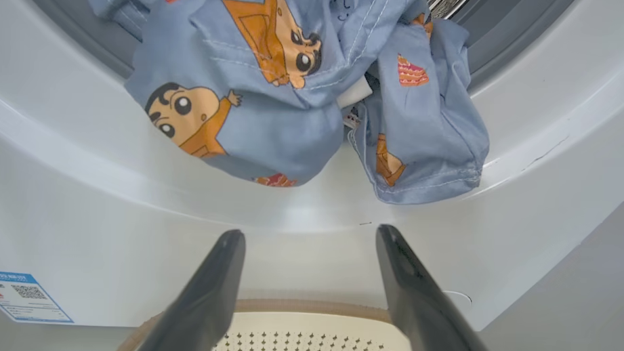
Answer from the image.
I want to know how far the spot at pixel 195,95 is from the camera. I need it in mm.
Approximately 122 millimeters.
Which one is deeper in the image, the spot at pixel 577,69 or the spot at pixel 497,255?
The spot at pixel 497,255.
Between the spot at pixel 411,215 and the spot at pixel 560,303, what's closest to the camera?
The spot at pixel 411,215.
Find the distance between the spot at pixel 195,95 and the spot at pixel 577,69. I need it in mm.
Approximately 209 millimeters.
Work out how far the spot at pixel 256,27 is from the camera's viewpoint. I need it in mm.
Approximately 127 millimeters.
depth of the spot at pixel 446,129
I need it in mm.
Approximately 170 millimeters.
